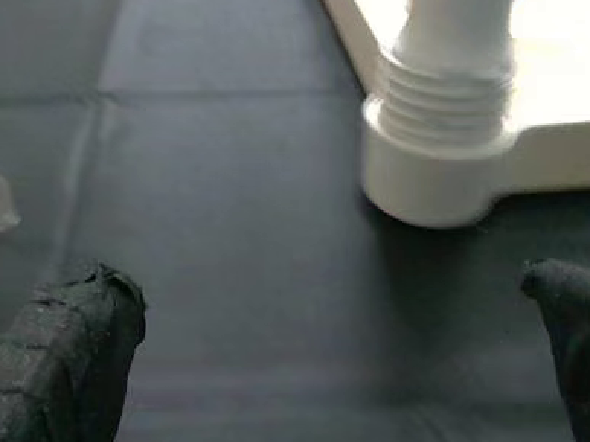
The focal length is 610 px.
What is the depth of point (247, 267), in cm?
23.3
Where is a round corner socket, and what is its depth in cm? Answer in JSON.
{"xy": [447, 186], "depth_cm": 23.2}
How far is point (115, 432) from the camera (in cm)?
8.8
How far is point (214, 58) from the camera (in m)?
0.367
